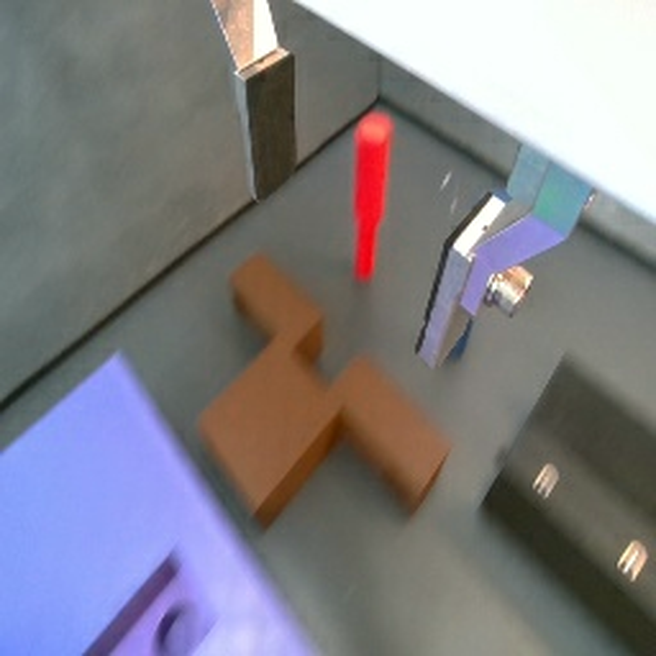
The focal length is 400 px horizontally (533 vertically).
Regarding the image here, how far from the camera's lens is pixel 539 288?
1.080 feet

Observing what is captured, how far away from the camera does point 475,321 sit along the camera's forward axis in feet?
1.032

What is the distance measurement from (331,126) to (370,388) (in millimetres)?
256

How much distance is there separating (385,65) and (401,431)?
0.352 m

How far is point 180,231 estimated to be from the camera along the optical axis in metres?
0.345

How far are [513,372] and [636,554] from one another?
10.5 cm

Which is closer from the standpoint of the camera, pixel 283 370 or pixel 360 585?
pixel 360 585

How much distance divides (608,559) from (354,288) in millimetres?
211

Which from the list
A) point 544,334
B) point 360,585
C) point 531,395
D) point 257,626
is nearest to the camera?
point 257,626

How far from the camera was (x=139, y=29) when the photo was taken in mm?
326

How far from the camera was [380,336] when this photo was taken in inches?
12.22

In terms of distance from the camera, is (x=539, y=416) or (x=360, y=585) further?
(x=539, y=416)

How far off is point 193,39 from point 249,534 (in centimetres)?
31.0

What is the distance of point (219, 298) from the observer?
0.333m

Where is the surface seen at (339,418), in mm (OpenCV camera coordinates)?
(12, 42, 254)

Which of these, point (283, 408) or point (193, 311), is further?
point (193, 311)

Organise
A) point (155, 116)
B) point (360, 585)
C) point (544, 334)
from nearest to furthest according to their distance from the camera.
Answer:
point (360, 585), point (544, 334), point (155, 116)

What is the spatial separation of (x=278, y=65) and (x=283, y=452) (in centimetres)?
15.4

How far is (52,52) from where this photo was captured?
29.6 cm

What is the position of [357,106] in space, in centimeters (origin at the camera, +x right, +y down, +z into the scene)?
(4.1, -18.6, 44.2)

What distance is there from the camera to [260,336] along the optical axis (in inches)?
12.34

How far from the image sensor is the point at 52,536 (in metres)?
0.192

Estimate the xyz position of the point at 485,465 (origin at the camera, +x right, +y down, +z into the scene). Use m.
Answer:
(0.108, 0.066, 0.260)
